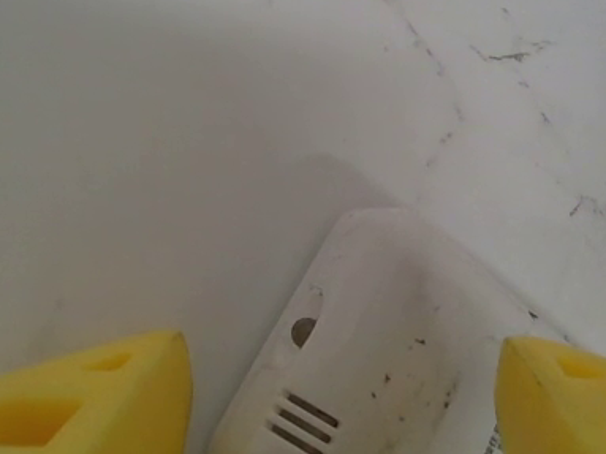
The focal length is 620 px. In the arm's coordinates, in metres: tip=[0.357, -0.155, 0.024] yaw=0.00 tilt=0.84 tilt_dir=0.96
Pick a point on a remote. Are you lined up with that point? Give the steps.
Remote: at (358, 318)
Going straight down, the gripper lands at: (345, 365)
Error right in the image ≈ 0.002 m
Error up in the image ≈ 0.008 m
Image right, in the arm's axes = (cos(yaw), sin(yaw)) = (cos(0.00), sin(0.00)) = (1.000, 0.000)
Image up, in the arm's axes = (-sin(yaw), cos(yaw)) = (0.000, 1.000)
Move = error right * image right + error up * image up = 0.002 * (1.000, 0.000) + 0.008 * (0.000, 1.000) = (0.002, 0.008) m
Target = tip + move = (0.357, -0.155) + (0.002, 0.008) = (0.359, -0.147) m
Length of the move = sqrt(0.002^2 + 0.008^2) = 0.008 m
Lined up (within 0.02 m)? 0.008 < 0.02, so yes
